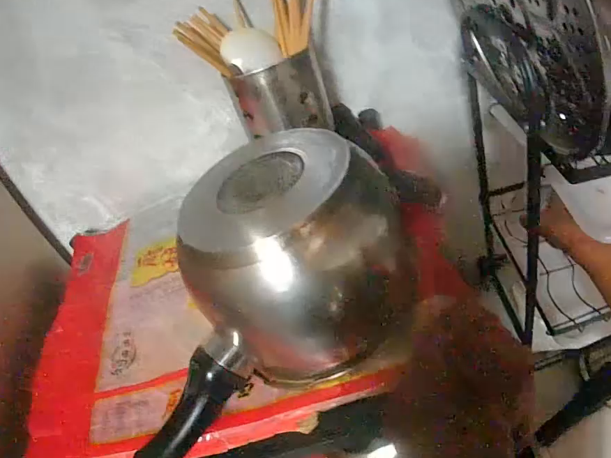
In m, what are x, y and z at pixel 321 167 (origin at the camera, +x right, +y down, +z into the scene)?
(0.010, -0.042, 0.292)

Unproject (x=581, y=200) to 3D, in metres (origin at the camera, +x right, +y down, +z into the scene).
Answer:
(0.225, -0.031, 0.302)

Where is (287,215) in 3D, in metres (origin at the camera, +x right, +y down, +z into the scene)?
(-0.012, -0.009, 0.277)

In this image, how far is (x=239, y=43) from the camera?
0.45 metres

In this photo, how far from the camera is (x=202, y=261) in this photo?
0.29 metres

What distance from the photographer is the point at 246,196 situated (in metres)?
0.30

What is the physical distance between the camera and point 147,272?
498 mm

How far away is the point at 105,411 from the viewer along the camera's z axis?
36.8 centimetres

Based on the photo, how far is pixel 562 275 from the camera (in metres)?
0.47

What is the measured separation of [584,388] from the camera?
1.774 ft

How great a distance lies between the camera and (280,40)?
0.44m

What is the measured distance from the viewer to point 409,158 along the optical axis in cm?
58.0
